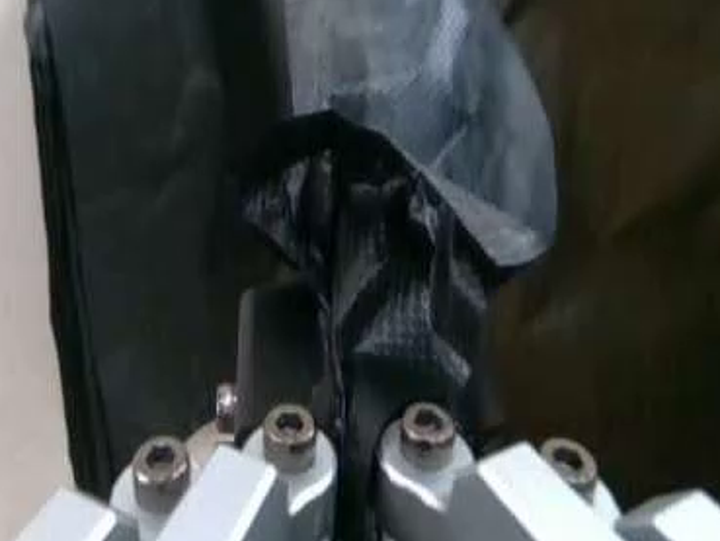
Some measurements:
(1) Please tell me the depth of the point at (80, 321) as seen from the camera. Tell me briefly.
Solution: About 39 centimetres from the camera.
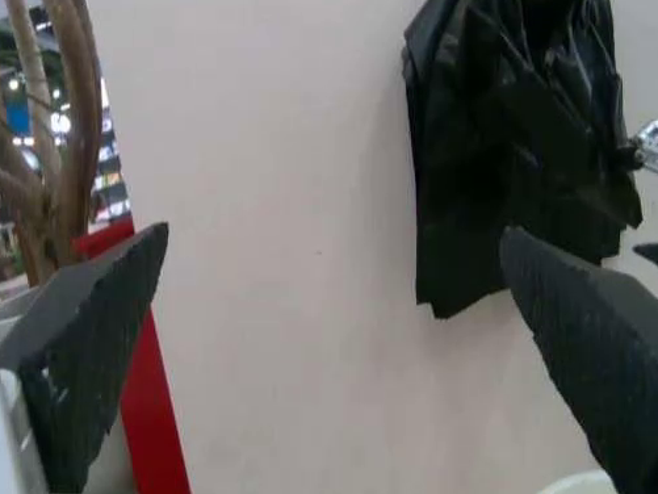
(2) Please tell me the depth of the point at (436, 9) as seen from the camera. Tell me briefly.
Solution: About 56 centimetres from the camera.
